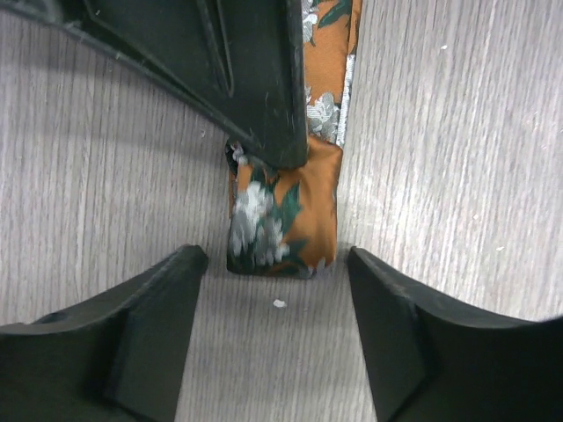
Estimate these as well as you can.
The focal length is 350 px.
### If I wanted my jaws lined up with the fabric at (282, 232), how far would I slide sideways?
Right 0.3 cm.

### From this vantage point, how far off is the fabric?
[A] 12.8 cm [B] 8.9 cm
[A]

